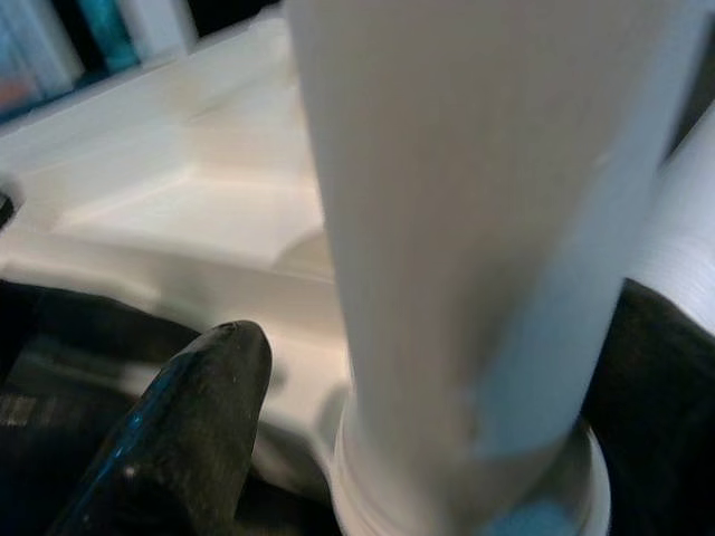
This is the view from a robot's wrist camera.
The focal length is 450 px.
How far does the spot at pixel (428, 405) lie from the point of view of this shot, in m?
0.068 metres
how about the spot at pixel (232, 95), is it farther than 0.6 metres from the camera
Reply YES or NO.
NO
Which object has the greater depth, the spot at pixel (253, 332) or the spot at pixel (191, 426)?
the spot at pixel (253, 332)
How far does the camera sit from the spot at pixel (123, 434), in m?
0.062 metres
